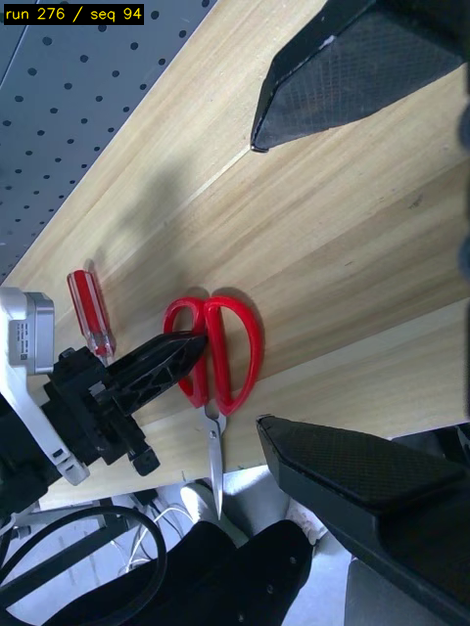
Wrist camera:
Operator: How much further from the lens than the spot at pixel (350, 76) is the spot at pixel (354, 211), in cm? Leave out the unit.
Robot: 13.5
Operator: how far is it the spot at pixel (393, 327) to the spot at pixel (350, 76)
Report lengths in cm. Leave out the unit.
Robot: 15.0
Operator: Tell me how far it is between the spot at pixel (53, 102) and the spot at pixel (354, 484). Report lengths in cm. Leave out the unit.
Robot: 32.0
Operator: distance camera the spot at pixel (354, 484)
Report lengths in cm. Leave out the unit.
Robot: 6.5
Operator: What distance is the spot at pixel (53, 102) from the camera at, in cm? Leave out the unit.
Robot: 27.6
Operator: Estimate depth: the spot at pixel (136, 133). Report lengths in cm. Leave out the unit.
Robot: 31.4
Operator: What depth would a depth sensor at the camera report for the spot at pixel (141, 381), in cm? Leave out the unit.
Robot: 24.6
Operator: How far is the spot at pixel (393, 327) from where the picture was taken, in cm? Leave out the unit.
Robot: 20.0
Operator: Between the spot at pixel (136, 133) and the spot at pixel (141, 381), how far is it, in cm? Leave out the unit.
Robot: 20.5
